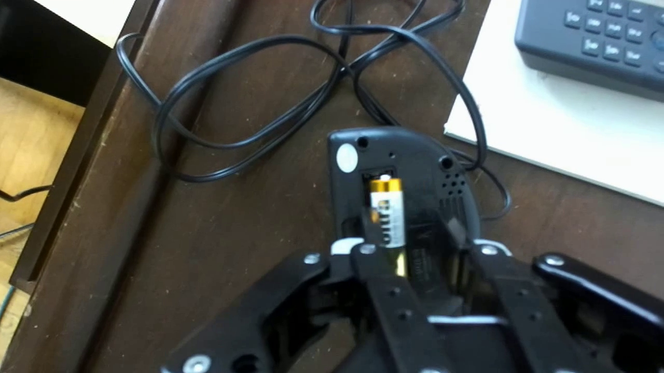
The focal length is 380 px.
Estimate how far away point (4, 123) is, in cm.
105.1
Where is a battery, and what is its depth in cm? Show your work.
Pixel: (386, 193)
Edges: (385, 175), (390, 256)
Apparent size = √((390 - 385)² + (256 - 175)²) = 81 px
True size ≈ 3.7 cm
Depth = focal length × true size / apparent size = 380 × 3.7 / 81 = 17.4 cm
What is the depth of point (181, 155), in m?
0.23
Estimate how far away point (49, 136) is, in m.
1.03
